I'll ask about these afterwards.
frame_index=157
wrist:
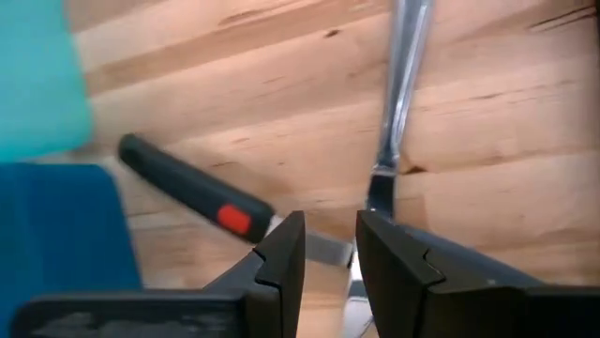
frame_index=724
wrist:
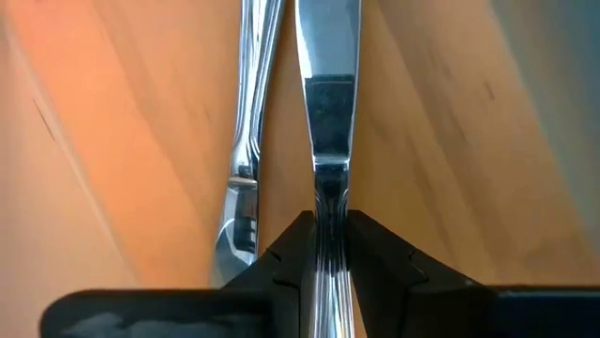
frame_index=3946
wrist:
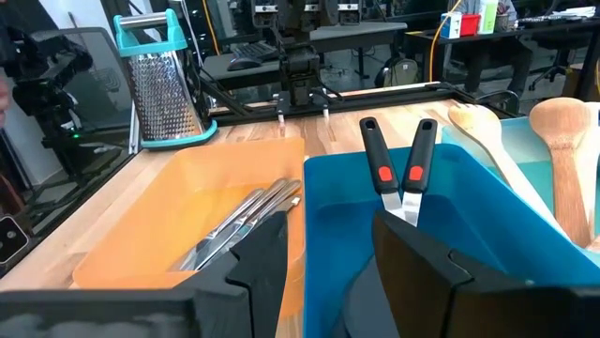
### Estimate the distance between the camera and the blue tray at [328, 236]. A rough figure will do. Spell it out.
Fourteen inches.

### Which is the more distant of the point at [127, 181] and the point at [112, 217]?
The point at [127, 181].

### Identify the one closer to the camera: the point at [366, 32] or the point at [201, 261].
The point at [201, 261].

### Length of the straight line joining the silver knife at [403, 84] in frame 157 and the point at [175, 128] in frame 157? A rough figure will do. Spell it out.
Six inches.

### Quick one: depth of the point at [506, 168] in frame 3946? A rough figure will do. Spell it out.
Thirteen inches.

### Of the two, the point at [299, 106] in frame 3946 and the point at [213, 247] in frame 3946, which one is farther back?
The point at [299, 106] in frame 3946.

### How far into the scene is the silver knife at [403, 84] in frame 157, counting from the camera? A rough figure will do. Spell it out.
Seven inches.

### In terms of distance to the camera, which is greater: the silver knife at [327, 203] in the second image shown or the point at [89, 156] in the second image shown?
The point at [89, 156] in the second image shown.

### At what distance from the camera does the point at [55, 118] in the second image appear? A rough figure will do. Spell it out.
Five inches.

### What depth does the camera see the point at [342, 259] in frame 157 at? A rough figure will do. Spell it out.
Seven inches.

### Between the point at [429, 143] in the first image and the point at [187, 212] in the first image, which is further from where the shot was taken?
The point at [187, 212] in the first image.

